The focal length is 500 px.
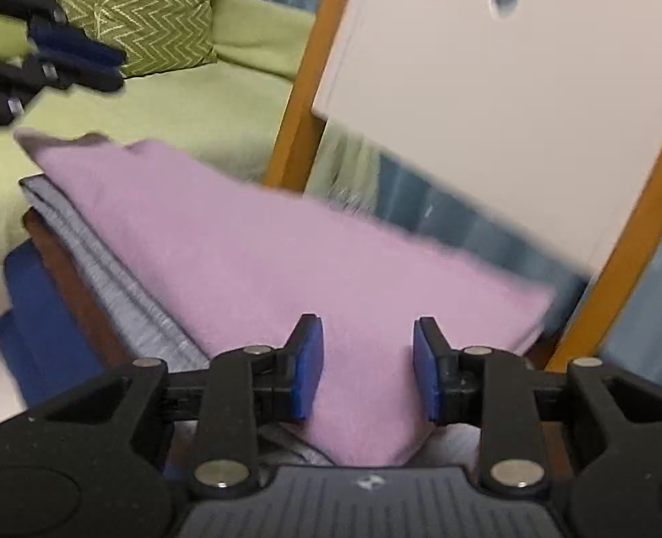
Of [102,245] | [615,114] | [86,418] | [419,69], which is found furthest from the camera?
[419,69]

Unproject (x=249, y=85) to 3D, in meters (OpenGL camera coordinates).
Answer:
(-0.174, 0.377, -0.996)

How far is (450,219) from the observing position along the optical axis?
125.1cm

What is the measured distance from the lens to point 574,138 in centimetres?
31.5

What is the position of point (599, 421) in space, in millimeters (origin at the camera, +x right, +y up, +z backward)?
(41, -25, -68)

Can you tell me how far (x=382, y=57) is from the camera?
0.430m

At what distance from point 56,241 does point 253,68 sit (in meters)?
1.004

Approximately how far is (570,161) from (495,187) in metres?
0.066

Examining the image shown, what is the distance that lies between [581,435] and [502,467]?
0.084ft

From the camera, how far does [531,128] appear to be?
0.340m

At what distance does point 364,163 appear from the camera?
3.783 feet

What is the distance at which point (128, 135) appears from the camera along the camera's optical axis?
660 millimetres

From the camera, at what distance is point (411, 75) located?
41.1cm

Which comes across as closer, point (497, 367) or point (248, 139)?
point (497, 367)

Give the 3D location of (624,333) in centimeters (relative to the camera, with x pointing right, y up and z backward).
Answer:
(66.4, -16.3, -101.5)

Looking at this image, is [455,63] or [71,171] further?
[455,63]

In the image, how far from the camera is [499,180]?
367mm

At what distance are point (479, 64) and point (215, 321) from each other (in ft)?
1.021

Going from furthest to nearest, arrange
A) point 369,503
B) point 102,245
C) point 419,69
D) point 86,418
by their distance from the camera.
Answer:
point 419,69 → point 102,245 → point 86,418 → point 369,503

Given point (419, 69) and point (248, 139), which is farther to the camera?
point (248, 139)

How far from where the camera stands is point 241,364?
0.314ft

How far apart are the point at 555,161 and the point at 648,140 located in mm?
72

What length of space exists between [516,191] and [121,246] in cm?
28.0
